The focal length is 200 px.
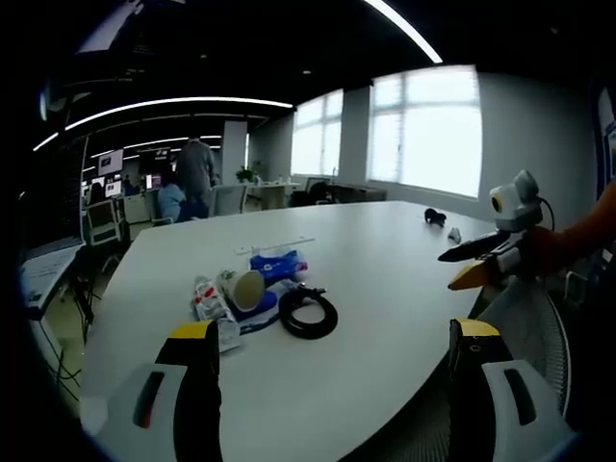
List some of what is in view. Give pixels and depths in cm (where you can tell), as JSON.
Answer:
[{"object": "black coiled cable", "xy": [308, 313]}, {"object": "blue packet", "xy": [277, 265], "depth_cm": 46.6}, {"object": "paper cup", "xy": [244, 288], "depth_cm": 31.7}]

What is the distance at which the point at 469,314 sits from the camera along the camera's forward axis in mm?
336

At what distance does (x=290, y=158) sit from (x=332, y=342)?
5011 millimetres

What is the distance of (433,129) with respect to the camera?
2.127 m

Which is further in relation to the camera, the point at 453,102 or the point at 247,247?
the point at 453,102

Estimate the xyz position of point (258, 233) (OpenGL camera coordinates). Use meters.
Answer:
(-0.278, 0.016, -0.791)

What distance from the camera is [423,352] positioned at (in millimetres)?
259

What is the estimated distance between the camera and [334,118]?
11.344ft

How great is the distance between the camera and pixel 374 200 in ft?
9.147

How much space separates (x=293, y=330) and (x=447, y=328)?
281 millimetres

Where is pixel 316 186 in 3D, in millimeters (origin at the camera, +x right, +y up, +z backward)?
(-162, 746, -2916)

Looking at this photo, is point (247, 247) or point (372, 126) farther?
point (372, 126)

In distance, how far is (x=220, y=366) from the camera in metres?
0.215

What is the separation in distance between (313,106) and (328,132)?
3.012ft

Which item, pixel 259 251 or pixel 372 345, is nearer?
pixel 372 345

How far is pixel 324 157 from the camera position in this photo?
3.825m

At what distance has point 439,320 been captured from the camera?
333mm

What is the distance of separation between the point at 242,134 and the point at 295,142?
205.5 cm
